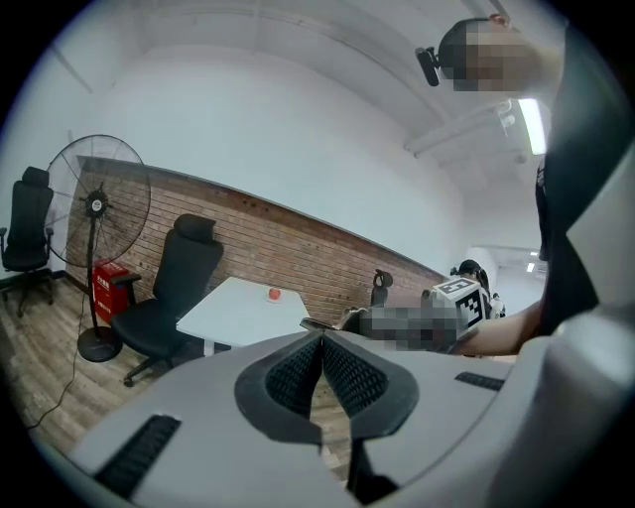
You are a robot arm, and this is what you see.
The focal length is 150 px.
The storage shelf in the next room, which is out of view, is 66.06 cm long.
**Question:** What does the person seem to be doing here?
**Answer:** A person seems to be holding or handling a device next to the gripper, though the exact task isn't clear.

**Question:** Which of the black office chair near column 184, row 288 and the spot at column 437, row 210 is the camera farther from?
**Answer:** The spot at column 437, row 210

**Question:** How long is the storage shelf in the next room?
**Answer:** The storage shelf in the next room is 66.06 cm long.

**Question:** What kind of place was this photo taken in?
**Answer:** It is an indoor room with a wood-look floor, white upper walls and a brick-patterned lower wall.

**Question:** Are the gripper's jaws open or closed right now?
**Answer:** Nearly closed, tips together

